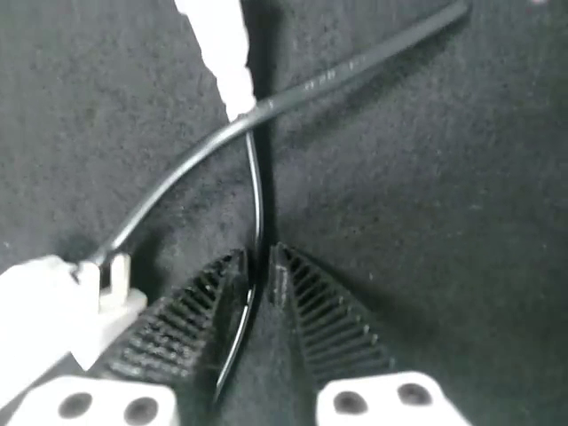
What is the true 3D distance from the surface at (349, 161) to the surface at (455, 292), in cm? approximately 4.6 centimetres
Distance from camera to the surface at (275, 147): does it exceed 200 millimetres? no
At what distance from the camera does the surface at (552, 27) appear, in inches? approximately 3.7 inches
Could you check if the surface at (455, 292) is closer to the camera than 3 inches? no
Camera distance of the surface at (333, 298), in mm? approximately 101 millimetres
